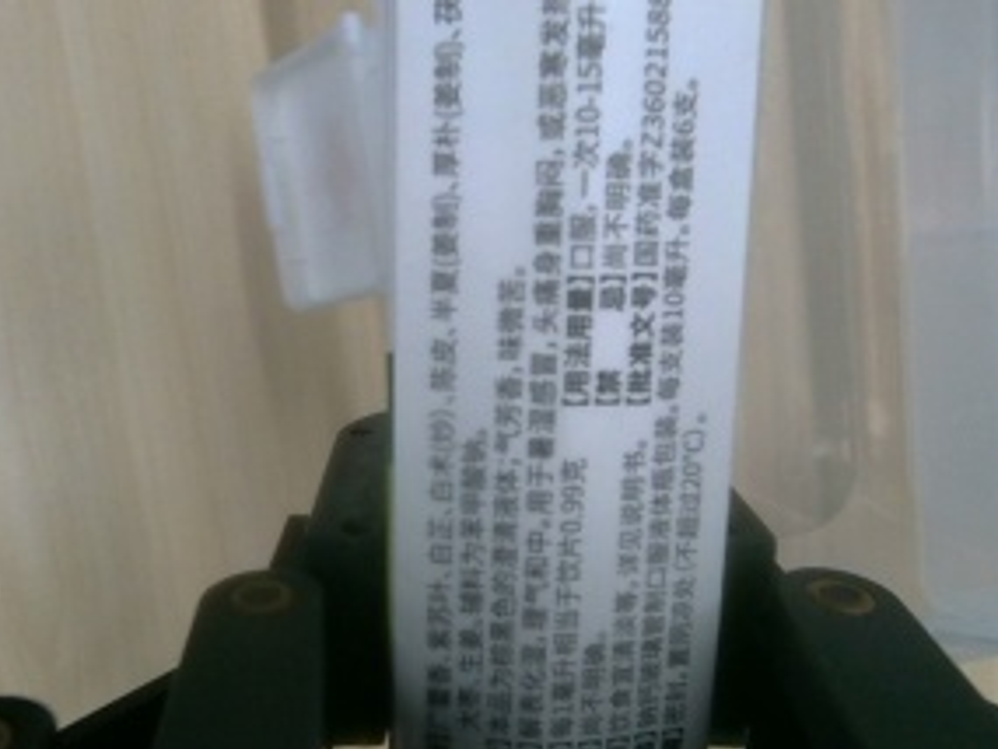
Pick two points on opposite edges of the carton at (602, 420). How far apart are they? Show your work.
True size ≈ 3.1 cm
Opposite edges: (393, 420), (733, 420)
Size in the image = 733 - 393 = 340 px
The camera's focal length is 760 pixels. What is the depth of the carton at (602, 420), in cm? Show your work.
Depth = focal length × true size / size in the image = 760 × 3.1 / 340 = 6.9 cm
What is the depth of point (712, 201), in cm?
6.5
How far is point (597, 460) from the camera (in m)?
0.068
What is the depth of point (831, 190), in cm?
30.3
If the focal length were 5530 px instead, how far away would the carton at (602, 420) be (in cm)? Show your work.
Depth = focal length × true size / size in the image = 5530 × 3.1 / 340 = 50.4 cm
